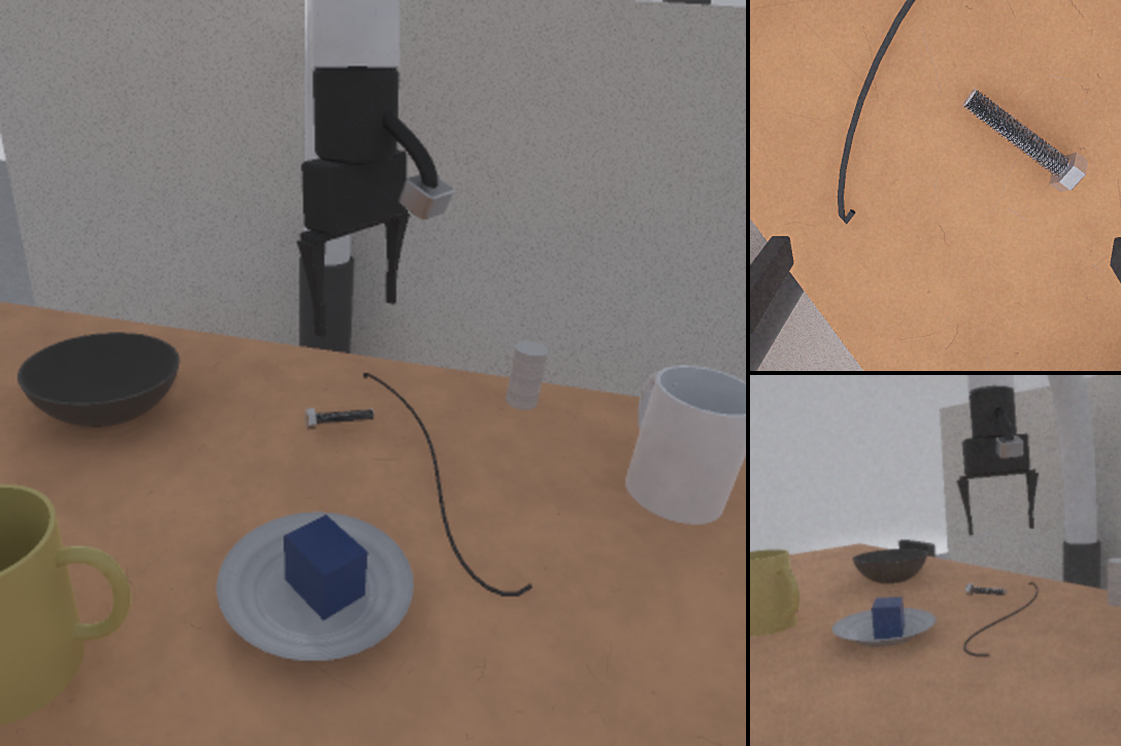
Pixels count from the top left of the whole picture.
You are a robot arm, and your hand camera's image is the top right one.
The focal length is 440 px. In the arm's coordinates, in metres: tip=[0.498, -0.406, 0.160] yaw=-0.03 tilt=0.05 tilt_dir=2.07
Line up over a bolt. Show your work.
Bolt: at (1029, 142)
Going straight down, the gripper lands at: (956, 155)
Error right in the picture: about 0.037 m
Error up in the picture: about 0.011 m
Picture right, in the arm's axes = (cos(yaw), sin(yaw)) = (cos(-0.03), sin(-0.03)) = (1.000, -0.030)
Picture up, in the arm's axes = (-sin(yaw), cos(yaw)) = (0.030, 1.000)
Move = error right * picture right + error up * picture up = 0.037 * (1.000, -0.030) + 0.011 * (0.030, 1.000) = (0.037, 0.010) m
Goal = tip + move = (0.498, -0.406) + (0.037, 0.010) = (0.535, -0.396) m
Distance to move = sqrt(0.037^2 + 0.010^2) = 0.038 m
Already lined up (within 0.02 m)? 0.038 >= 0.02, so no
